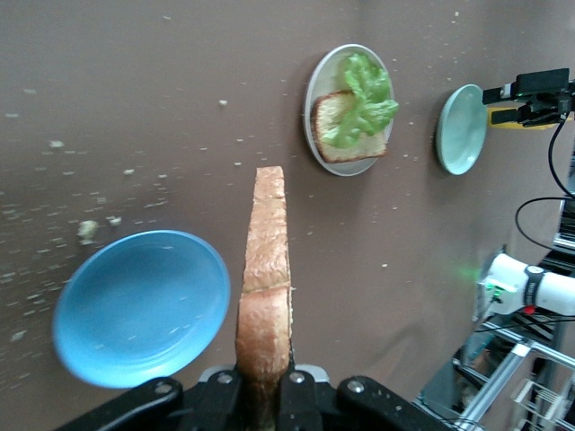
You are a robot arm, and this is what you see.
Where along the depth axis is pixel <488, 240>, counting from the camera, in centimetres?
107.6 centimetres
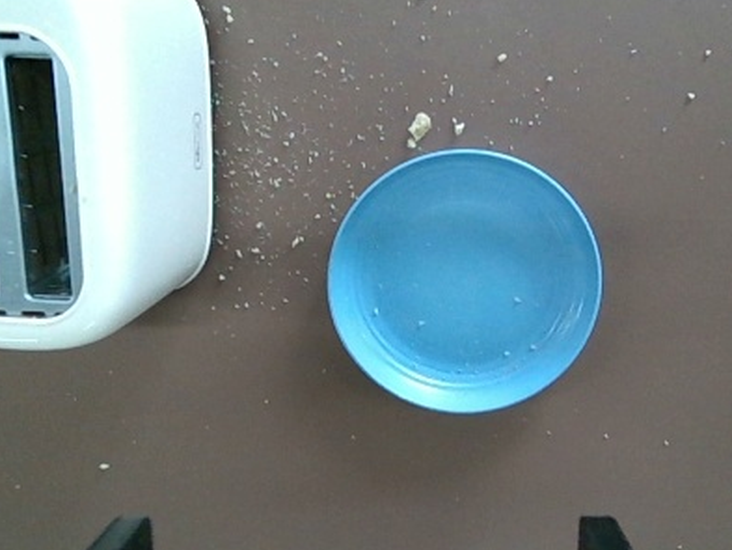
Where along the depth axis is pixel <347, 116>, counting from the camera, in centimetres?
52.0 centimetres
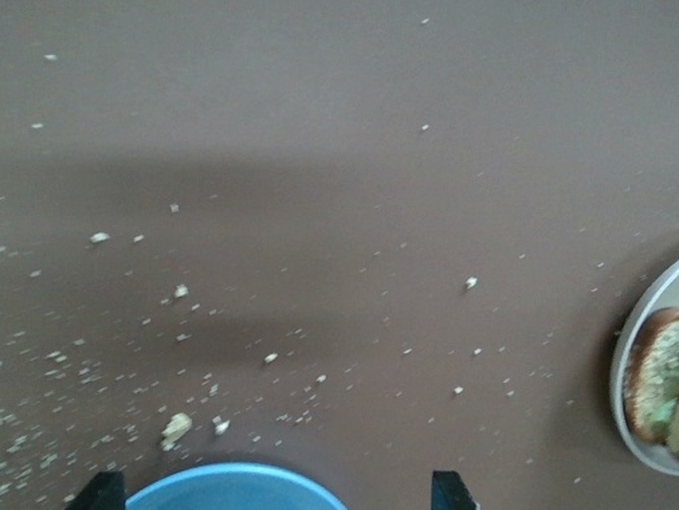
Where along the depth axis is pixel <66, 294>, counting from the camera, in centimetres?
29.0 centimetres
